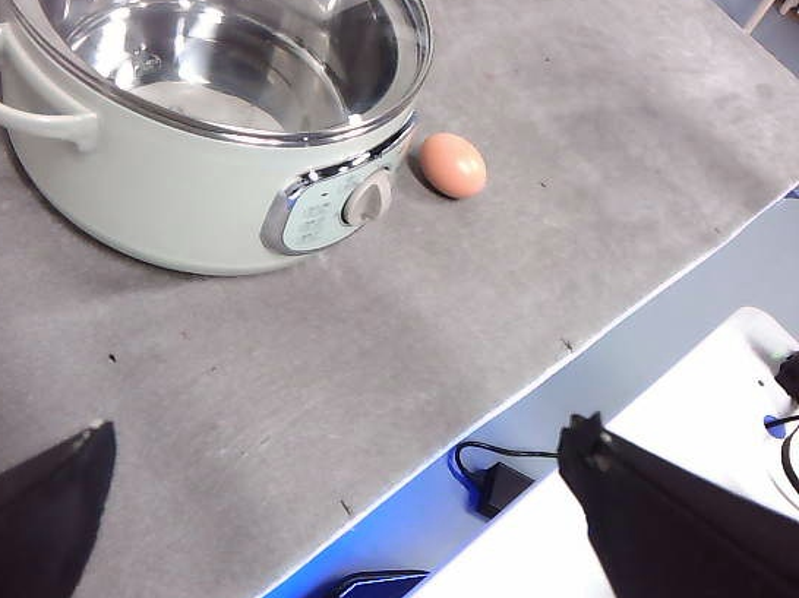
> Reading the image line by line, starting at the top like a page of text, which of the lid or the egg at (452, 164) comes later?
The egg.
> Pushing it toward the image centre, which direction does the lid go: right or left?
Right.
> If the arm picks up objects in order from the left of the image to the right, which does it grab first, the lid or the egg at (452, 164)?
The lid.
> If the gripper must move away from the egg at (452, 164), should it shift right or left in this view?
Left.
